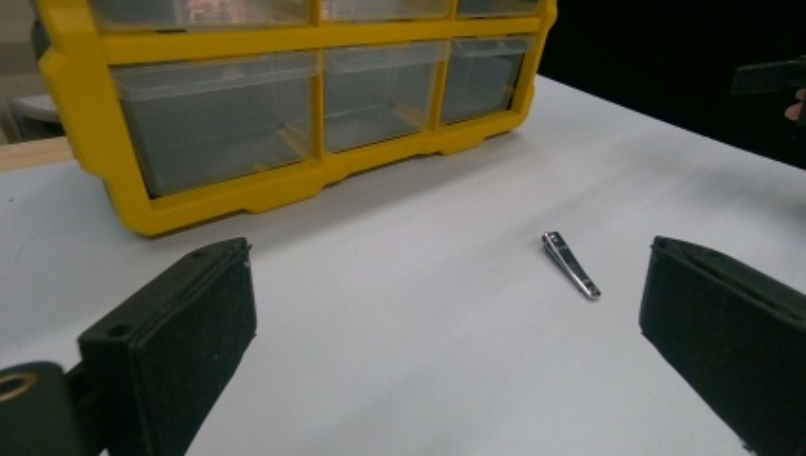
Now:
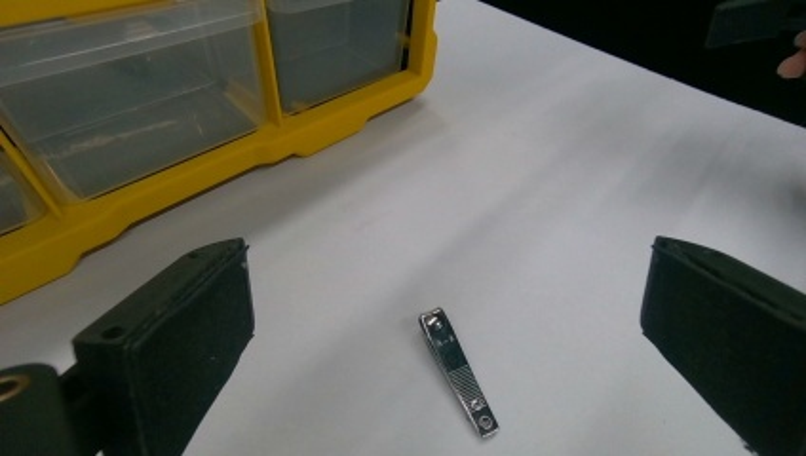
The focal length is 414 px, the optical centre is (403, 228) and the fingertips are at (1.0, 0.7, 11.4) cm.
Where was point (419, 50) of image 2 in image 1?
[521, 97]
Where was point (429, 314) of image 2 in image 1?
[550, 232]
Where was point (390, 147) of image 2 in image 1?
[500, 156]
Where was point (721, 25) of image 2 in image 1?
[741, 81]
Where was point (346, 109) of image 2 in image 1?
[474, 127]
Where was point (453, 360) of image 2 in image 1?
[567, 258]
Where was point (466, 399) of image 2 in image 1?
[579, 278]
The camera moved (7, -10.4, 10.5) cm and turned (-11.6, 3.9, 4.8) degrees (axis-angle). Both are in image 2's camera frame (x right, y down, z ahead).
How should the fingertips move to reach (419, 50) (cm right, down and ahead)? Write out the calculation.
Same point in image 1: (521, 97)
Lens distortion: small
With the camera's turn undone = (521, 97) rotated by (11.6, -3.9, -4.8) degrees = (485, -9)
Shift in x = 485 − 419 = 66 px
Pixels from centre = 485 − 403 = 82 px
Depth = (focal length × move right − pixels from centre × move ahead) ÷ shift = (414 × 7 − 82 × 10.5) ÷ 66 = (2898 − 861) ÷ 66 = 2037 ÷ 66 = 30.9 cm
Right of the camera = (x − centre x) × depth ÷ focal length = (419 − 403) × 30.9 ÷ 414 = 1.2 cm
Down from the camera = (y − centre y) × depth ÷ focal length = (50 − 228) × 30.9 ÷ 414 = -13.3 cm
Offset = (right, down, depth) − fingertips = (1.2, -13.3, 30.9) − (1.0, 0.7, 11.4) = (0.2, -14.0, 19.5) cm
Between the fingers? no
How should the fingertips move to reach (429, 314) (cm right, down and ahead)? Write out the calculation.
Same point in image 1: (550, 232)
Lens distortion: small
With the camera's turn undone = (550, 232) rotated by (11.6, -3.9, -4.8) degrees = (518, 137)
Shift in y = 137 − 314 = -177 px
Pixels from centre = 137 − 228 = -91 px
Depth = (focal length × move down − pixels from centre × move ahead) ÷ shift = (414 × (-10.4) − (-91) × 10.5) ÷ (-177) = (-4305.6 − (-955.5)) ÷ (-177) = -3350.1 ÷ (-177) = 18.9 cm
Right of the camera = (x − centre x) × depth ÷ focal length = (429 − 403) × 18.9 ÷ 414 = 1.2 cm
Down from the camera = (y − centre y) × depth ÷ focal length = (314 − 228) × 18.9 ÷ 414 = 3.9 cm
Offset = (right, down, depth) − fingertips = (1.2, 3.9, 18.9) − (1.0, 0.7, 11.4) = (0.2, 3.2, 7.5) cm
Between the fingers? no
